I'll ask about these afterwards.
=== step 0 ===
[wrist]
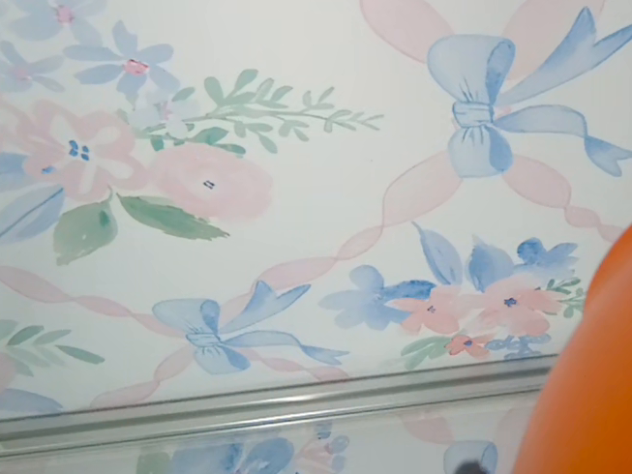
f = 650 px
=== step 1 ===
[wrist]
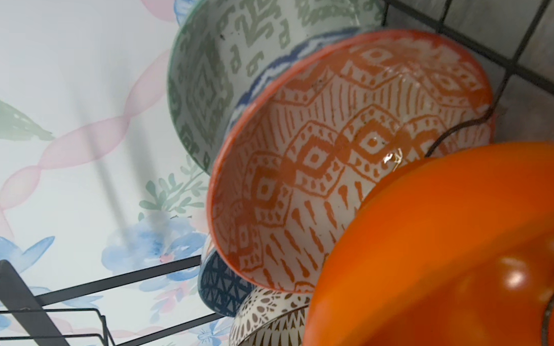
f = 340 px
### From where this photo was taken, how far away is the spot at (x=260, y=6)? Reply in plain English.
The spot at (x=260, y=6) sits about 6.3 inches away.

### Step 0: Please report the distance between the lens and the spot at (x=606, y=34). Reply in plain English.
Around 15.8 inches.

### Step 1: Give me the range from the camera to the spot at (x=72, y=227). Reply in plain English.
It's roughly 16.0 inches from the lens.

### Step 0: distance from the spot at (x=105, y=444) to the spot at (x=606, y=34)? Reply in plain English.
Around 27.6 inches.

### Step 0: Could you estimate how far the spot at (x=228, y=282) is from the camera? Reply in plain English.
It's 26.6 inches away.

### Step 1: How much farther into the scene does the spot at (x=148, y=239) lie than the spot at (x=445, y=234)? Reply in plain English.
15.5 inches more distance.

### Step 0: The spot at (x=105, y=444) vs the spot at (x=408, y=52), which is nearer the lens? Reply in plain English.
The spot at (x=408, y=52), by the look of it.

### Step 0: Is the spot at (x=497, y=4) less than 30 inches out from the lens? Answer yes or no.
Yes

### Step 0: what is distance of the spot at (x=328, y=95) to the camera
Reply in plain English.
The spot at (x=328, y=95) sits about 18.8 inches away.

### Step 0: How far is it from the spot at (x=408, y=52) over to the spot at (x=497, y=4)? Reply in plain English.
They're about 2.8 inches apart.

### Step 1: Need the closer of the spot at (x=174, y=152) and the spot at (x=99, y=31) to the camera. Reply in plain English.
It's the spot at (x=99, y=31).

